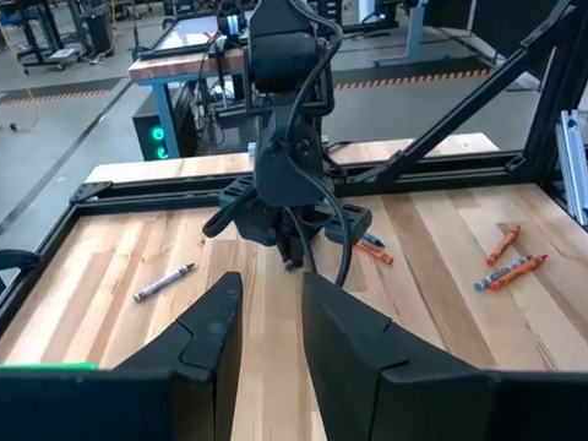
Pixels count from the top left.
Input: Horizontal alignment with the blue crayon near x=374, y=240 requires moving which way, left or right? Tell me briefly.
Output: Right, no doubt.
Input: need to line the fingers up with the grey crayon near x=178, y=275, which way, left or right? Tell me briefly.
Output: Left, that's it.
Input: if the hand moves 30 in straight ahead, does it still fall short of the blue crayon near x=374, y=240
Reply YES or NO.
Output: NO
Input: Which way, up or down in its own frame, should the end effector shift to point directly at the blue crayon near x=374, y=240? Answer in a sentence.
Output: Move down.
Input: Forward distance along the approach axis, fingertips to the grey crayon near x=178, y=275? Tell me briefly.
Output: 14.6 in more.
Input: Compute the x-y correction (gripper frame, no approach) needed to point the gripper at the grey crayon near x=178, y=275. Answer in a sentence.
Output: Move 3.6 in left and 7.3 in down.
